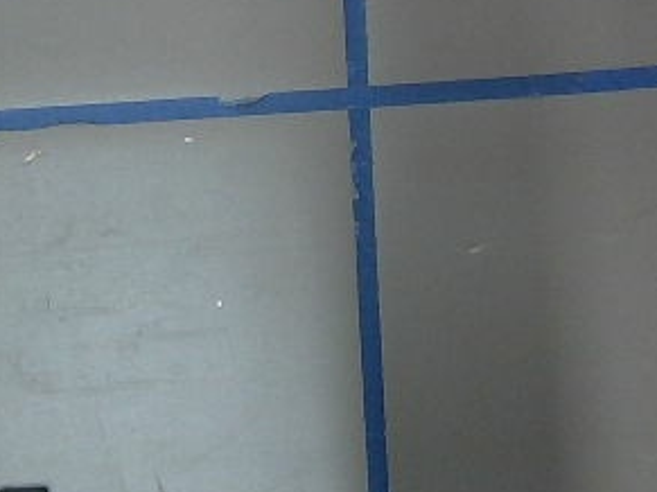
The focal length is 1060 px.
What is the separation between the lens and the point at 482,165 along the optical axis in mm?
490

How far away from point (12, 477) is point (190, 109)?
19.7 cm

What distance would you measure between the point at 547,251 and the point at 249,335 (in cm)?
14.5

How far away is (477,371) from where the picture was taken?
50.3 centimetres

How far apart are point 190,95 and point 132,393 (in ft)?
0.471

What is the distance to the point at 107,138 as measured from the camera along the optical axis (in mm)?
483

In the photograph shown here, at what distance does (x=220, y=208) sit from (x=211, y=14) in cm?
8.8

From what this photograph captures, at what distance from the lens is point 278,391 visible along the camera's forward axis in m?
0.501

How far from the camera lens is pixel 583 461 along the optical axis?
51.0 centimetres

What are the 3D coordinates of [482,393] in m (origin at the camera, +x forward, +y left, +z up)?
(0.504, -0.073, -0.070)

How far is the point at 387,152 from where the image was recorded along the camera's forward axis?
19.20 inches

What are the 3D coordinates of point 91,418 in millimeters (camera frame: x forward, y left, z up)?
(501, 113, -83)

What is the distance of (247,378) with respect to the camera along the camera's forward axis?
19.69 inches

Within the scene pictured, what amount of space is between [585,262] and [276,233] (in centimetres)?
14.5

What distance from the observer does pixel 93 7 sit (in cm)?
47.5

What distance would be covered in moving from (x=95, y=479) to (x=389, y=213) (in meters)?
0.190

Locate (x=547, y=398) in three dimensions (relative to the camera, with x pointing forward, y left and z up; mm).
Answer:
(505, -104, -73)

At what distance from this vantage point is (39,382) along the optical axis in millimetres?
498
